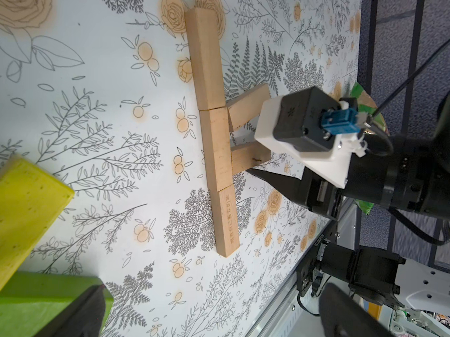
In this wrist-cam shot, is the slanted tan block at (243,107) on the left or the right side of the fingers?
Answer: right
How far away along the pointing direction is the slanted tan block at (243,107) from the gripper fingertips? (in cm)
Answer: 17.2
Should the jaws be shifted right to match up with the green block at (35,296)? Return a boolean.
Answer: False
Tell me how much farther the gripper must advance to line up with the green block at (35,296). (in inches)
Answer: 0.5
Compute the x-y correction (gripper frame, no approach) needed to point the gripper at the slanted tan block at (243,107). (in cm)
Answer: right: 3.7, then up: 3.8
